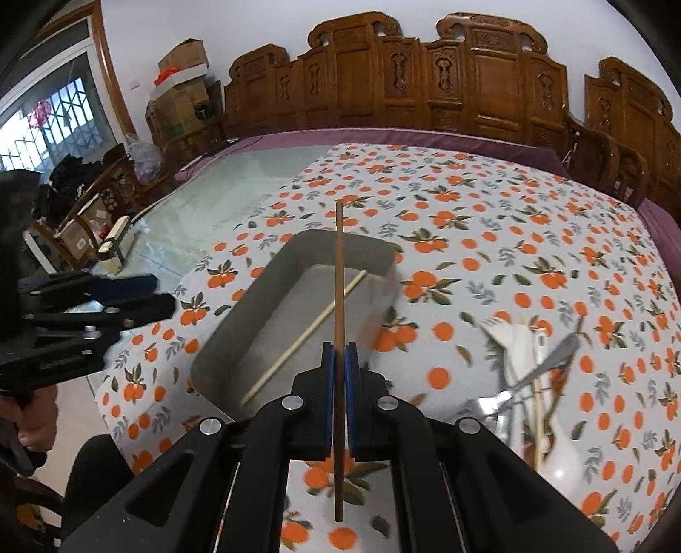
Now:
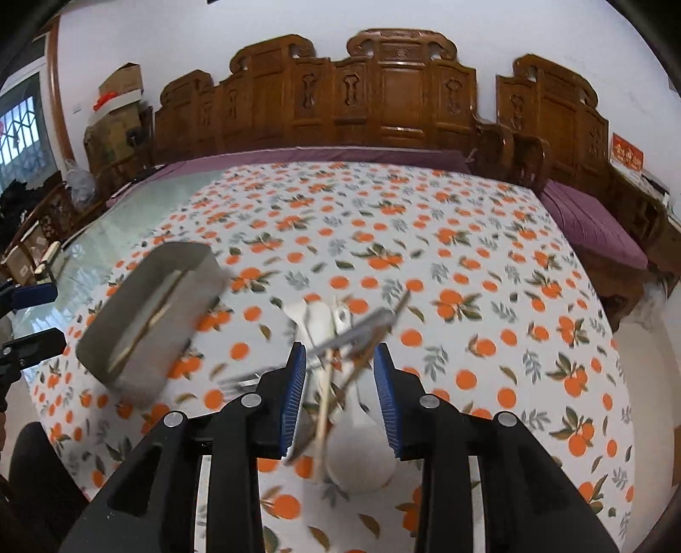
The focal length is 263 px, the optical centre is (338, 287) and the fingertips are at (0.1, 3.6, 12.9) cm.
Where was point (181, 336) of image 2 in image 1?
[362, 359]
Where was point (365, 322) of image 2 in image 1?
[559, 348]
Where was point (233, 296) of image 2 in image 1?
[411, 307]
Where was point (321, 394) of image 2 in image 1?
[530, 425]
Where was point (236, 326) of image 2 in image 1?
[427, 346]
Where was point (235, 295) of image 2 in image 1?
[413, 305]
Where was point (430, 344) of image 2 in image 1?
[598, 370]
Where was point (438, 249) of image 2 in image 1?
[588, 270]
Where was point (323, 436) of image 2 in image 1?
[538, 466]
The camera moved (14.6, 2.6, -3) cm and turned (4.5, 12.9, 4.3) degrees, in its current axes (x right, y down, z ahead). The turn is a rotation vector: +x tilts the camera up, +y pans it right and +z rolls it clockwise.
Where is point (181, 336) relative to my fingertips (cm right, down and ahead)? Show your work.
Same point in image 1: (362, 359)
Lens distortion: too large to triangulate
Estimated depth ≈ 24.3 cm
Right of the camera ≈ -16.9 cm
Down from the camera ≈ 5.3 cm
From the fingertips = (right, down, depth) - fingertips = (-16.9, 5.3, 24.3) - (0.1, 3.6, 12.9) = (-17.0, 1.7, 11.4) cm
Between the fingers? no
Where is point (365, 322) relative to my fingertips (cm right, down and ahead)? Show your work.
Same point in image 1: (559, 348)
Lens distortion: too large to triangulate
Estimated depth ≈ 24.7 cm
Right of the camera = (x - centre x) × depth / focal length = (365 - 338) × 24.7 / 263 = 2.5 cm
Down from the camera = (y - centre y) × depth / focal length = (322 - 287) × 24.7 / 263 = 3.3 cm
From the fingertips = (right, down, depth) - fingertips = (2.5, 3.3, 24.7) - (0.1, 3.6, 12.9) = (2.4, -0.3, 11.8) cm
Between the fingers? no
